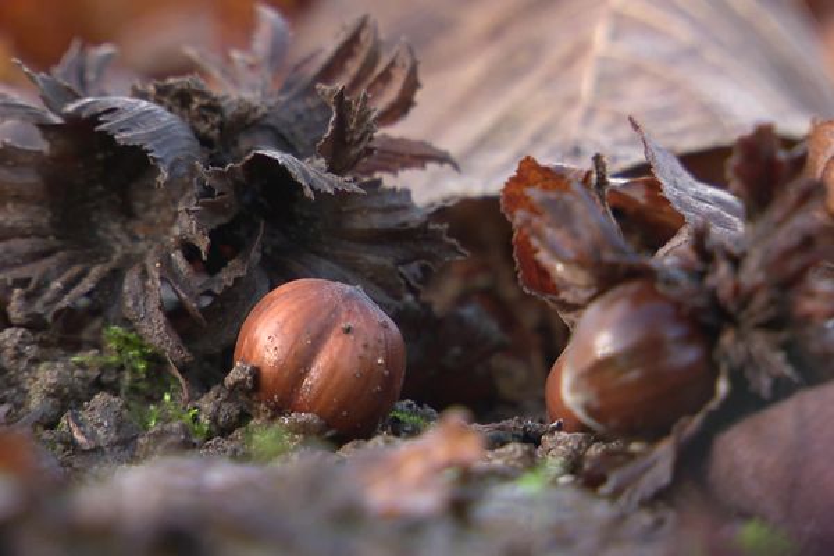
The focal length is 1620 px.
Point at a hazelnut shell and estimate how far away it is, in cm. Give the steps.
Location: (634, 364)
Edge pixels: (548, 402), (704, 334)
Apparent span = sqrt((704 - 548)^2 + (402 - 334)^2) = 170 px
Actual span ≈ 1.6 cm
Distance = focal length * actual span / apparent span = 1620 * 1.6 / 170 = 15.2 cm
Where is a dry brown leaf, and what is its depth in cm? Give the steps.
Location: (420, 469)
Edge pixels: (367, 505), (476, 431)
Apparent span = sqrt((476 - 367)^2 + (505 - 431)^2) = 132 px
Actual span ≈ 1.0 cm
Distance = focal length * actual span / apparent span = 1620 * 1.0 / 132 = 12.3 cm
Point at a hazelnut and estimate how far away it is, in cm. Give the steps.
Location: (324, 353)
Edge pixels: (249, 313), (398, 395)
Apparent span = sqrt((398 - 249)^2 + (395 - 313)^2) = 170 px
Actual span ≈ 1.8 cm
Distance = focal length * actual span / apparent span = 1620 * 1.8 / 170 = 17.2 cm
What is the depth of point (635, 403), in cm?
14.8
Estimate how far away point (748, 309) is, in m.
0.145
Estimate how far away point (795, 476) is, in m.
0.145
